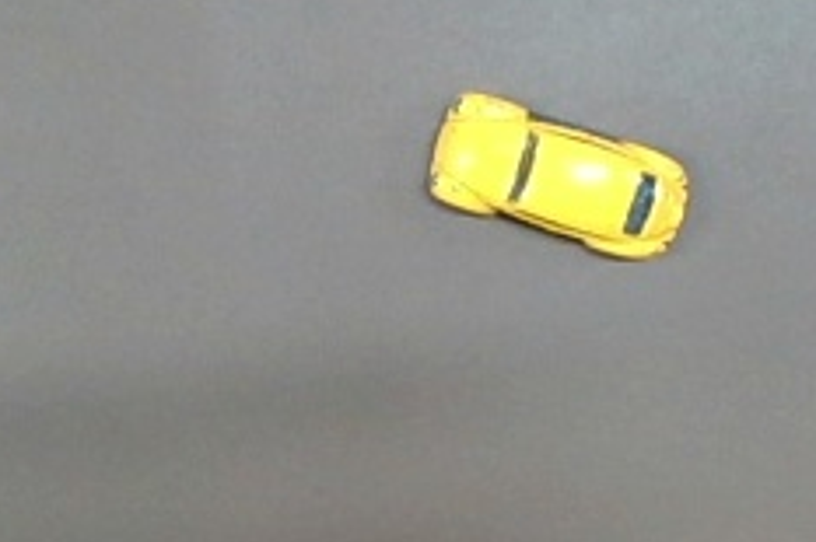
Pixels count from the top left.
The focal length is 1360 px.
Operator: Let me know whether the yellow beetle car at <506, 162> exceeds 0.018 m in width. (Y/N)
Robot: Y
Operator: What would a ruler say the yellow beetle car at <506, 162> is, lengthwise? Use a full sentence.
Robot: The actual length of the yellow beetle car at <506, 162> is close to 0.103 m.
